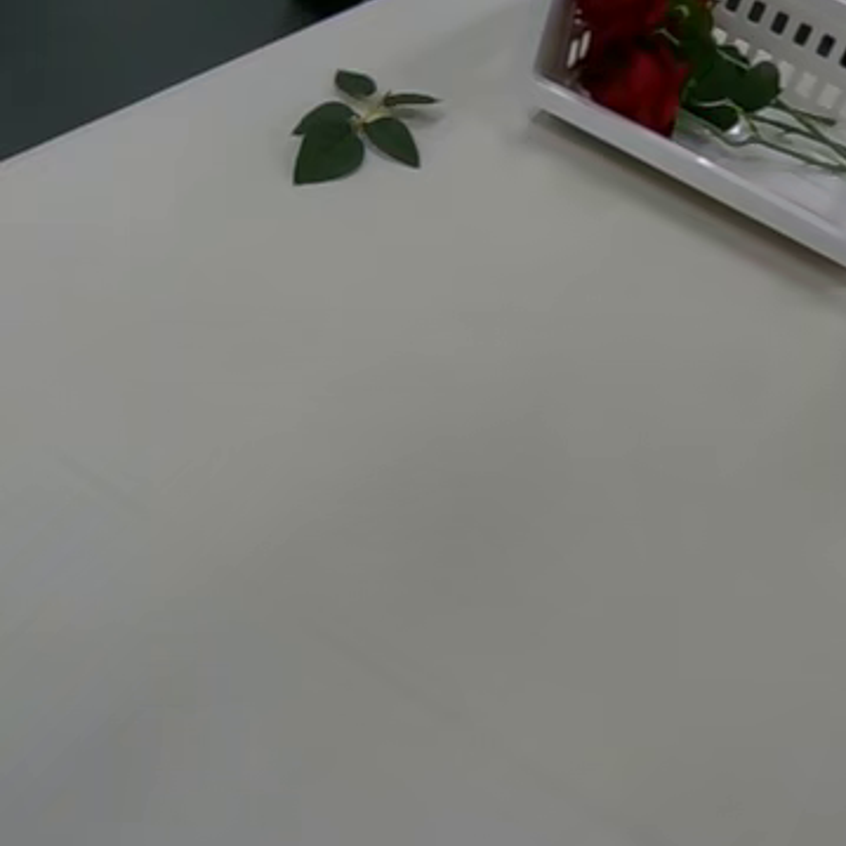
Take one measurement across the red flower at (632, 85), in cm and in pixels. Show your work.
True size ≈ 6.6 cm
Edges: (619, 114), (655, 40)
Apparent size = √((655 - 619)² + (114 - 40)²) = 82 px
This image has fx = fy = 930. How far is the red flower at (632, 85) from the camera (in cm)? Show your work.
Depth = focal length × true size / apparent size = 930 × 6.6 / 82 = 74.9 cm
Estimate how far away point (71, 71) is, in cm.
195.0
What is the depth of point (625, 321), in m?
0.647
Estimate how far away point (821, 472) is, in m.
0.600
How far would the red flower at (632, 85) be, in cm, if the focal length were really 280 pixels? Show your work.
Depth = focal length × true size / apparent size = 280 × 6.6 / 82 = 22.5 cm
